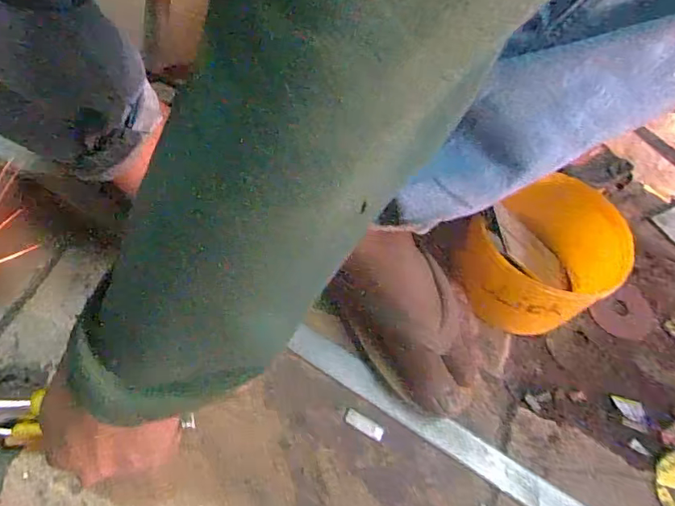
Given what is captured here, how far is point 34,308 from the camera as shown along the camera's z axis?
0.405 m

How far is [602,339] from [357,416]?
0.742 feet

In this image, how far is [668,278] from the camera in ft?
1.577

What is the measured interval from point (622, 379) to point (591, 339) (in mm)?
37

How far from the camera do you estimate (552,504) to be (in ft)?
1.241

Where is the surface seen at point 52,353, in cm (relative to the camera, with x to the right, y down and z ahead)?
(-23.4, 7.9, 39.6)

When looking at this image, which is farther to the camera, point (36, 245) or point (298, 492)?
point (36, 245)

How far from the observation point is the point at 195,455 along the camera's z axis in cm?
36.9

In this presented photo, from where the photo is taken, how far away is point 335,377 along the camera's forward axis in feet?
1.333

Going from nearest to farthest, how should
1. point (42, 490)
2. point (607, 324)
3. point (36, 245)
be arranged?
point (42, 490)
point (36, 245)
point (607, 324)

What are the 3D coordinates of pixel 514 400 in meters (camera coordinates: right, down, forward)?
(0.133, 0.111, 0.416)

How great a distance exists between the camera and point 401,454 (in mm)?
384

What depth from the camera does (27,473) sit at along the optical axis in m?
0.348

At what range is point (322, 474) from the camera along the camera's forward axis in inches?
14.72

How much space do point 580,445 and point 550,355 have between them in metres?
0.070

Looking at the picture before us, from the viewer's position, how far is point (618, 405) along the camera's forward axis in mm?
431

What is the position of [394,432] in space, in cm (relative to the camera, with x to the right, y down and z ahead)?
(3.9, 12.9, 38.9)

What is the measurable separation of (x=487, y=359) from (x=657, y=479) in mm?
134

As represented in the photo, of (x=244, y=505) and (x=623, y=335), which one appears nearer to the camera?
(x=244, y=505)

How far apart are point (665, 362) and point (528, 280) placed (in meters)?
0.154

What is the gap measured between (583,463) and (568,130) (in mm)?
244

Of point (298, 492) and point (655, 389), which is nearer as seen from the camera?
point (298, 492)

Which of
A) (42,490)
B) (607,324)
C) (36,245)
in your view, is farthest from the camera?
(607,324)
